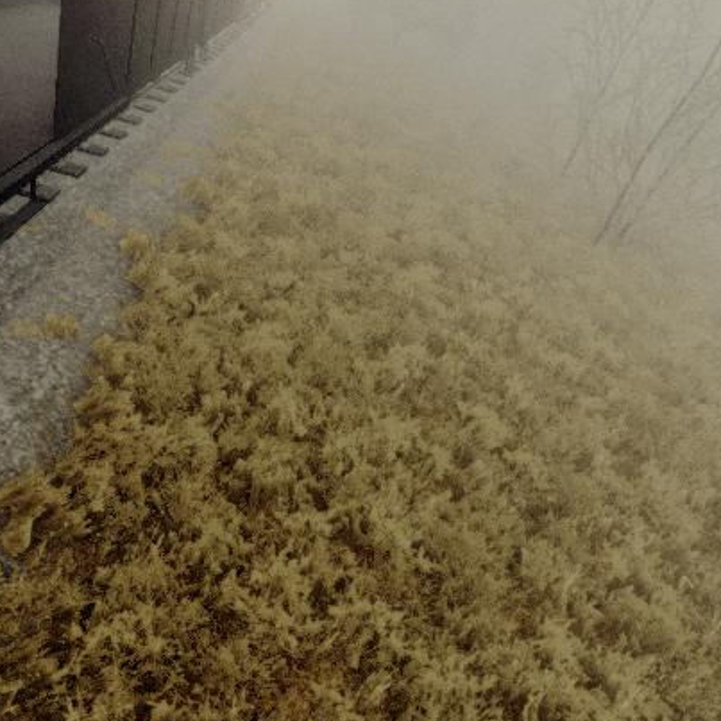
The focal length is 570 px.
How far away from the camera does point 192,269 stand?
751 centimetres

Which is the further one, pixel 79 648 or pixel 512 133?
pixel 512 133

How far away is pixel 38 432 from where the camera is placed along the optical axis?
15.5ft

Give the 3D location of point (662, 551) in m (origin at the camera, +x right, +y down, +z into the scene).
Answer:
(3.18, 1.98, 6.80)

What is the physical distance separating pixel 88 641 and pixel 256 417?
8.07 ft

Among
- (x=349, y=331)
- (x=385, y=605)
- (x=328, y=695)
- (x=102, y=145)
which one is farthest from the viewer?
(x=102, y=145)

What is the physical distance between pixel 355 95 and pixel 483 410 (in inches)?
618

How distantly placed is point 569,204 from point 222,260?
40.5ft

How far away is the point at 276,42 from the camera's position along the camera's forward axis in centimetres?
2504

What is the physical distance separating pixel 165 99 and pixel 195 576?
1117cm

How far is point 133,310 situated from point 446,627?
438 cm

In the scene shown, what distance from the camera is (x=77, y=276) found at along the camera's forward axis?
6402 millimetres

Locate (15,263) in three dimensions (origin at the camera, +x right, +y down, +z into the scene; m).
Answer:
(-3.89, -1.09, 6.00)

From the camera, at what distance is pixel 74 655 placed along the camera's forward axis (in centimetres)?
371

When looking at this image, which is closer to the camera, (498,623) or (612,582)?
(498,623)

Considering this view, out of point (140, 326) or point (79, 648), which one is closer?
point (79, 648)

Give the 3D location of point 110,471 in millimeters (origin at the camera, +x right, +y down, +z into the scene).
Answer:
(-1991, 854, 4483)

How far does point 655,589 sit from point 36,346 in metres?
6.48

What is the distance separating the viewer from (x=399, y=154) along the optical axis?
1612cm

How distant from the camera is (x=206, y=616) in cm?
420

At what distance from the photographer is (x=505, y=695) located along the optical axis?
192 inches

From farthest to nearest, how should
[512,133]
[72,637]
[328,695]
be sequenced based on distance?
[512,133] > [328,695] > [72,637]

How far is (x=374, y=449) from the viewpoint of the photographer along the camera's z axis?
6.12 meters
